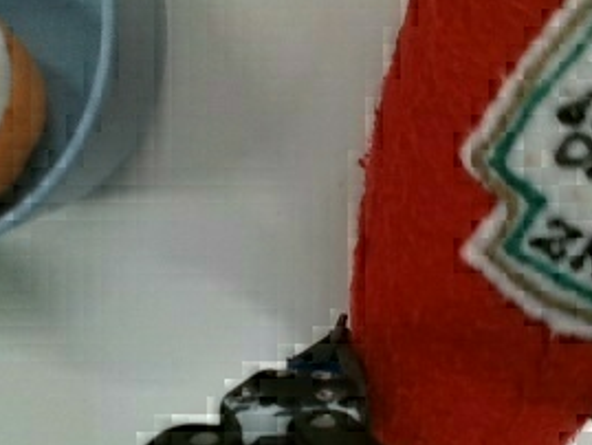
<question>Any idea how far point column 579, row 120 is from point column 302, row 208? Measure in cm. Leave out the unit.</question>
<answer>10.6</answer>
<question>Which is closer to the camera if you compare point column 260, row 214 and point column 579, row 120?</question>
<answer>point column 579, row 120</answer>
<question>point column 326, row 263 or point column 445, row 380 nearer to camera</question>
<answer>point column 445, row 380</answer>
